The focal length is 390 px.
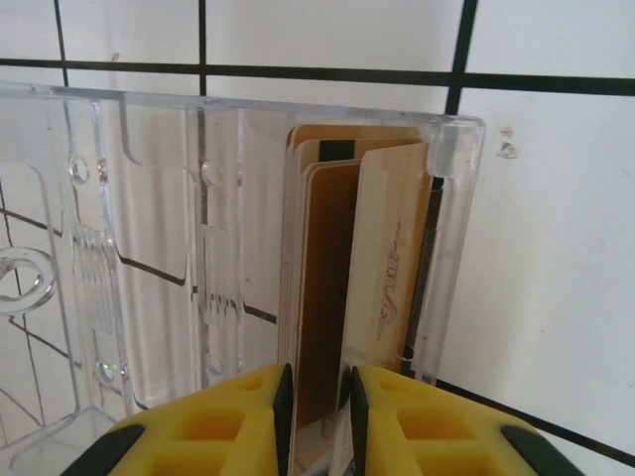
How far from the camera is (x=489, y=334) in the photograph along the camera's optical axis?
0.12 meters

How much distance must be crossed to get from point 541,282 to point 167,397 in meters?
0.21

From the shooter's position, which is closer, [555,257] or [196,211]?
[555,257]

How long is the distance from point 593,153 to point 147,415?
0.12m

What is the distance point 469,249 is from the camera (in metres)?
0.12

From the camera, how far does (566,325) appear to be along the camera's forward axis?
112mm

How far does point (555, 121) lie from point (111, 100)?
18.8 cm

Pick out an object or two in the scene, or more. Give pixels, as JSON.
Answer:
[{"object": "clear plastic box", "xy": [239, 248]}]

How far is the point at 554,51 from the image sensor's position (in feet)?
0.32

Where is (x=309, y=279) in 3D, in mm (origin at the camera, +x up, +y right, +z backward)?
(-8, -1, -79)

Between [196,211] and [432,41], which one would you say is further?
[196,211]

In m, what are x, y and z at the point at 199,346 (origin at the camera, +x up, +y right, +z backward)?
(-0.055, -0.059, -0.201)

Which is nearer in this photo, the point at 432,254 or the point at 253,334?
the point at 432,254

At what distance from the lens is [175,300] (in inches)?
7.98

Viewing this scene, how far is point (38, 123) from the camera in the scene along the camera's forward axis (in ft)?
0.75

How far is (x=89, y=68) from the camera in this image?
0.19 m

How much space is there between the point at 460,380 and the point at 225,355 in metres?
0.11

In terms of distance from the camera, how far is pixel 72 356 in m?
0.28
